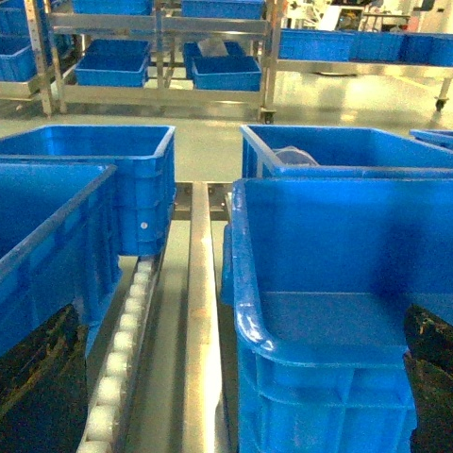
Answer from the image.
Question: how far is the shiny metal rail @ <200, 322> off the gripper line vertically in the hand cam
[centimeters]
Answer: Roughly 26.0 centimetres down.

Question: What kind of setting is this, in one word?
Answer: Warehouse

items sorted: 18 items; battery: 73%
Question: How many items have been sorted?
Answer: 18 items

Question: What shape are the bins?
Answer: The bins are rectangular with rounded corners.

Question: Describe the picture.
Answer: Several blue plastic bins stand on either side of a metal rail and a row of white rollers, with more blue bins on metal racks behind.

